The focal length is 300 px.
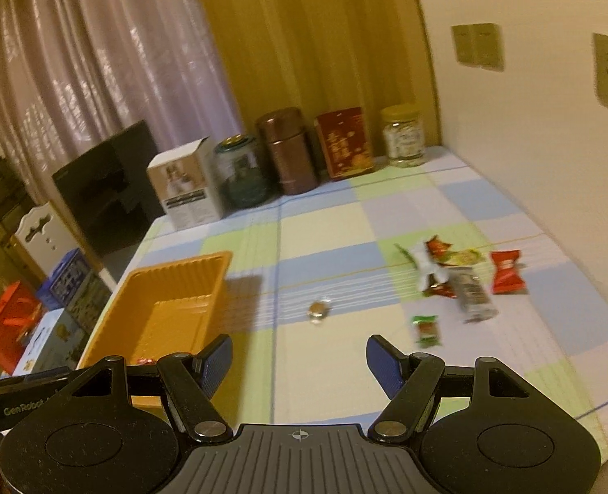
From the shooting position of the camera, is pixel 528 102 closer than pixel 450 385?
No

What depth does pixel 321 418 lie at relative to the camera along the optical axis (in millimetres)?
288

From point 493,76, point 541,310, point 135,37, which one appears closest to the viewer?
point 541,310

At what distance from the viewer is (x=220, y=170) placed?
2.265ft

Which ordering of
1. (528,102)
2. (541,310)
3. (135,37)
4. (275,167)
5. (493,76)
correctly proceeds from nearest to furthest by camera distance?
(541,310), (528,102), (493,76), (275,167), (135,37)

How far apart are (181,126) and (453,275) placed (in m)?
1.583

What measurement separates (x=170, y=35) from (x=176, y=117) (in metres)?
0.476

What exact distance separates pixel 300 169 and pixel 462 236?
1.300 feet

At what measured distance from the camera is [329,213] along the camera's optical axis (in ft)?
2.053

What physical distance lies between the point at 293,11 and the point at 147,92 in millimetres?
1192

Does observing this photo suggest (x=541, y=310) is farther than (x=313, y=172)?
No

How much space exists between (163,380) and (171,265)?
45.3 centimetres

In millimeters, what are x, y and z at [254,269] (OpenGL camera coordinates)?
(-87, -40, -539)

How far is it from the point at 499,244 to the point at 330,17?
615mm

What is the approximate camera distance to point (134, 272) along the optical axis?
0.500m

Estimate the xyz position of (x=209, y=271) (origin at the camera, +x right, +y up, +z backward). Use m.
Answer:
(-0.155, -0.038, -0.487)

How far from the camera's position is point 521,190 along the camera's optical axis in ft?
1.510

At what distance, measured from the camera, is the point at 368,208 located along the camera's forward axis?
0.600 metres

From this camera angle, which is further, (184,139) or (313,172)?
(184,139)

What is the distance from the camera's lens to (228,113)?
146.4 centimetres

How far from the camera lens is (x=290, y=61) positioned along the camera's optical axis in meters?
0.642

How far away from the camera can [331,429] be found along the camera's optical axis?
5.6cm

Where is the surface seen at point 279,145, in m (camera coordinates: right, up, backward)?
(-0.054, 0.229, -0.669)
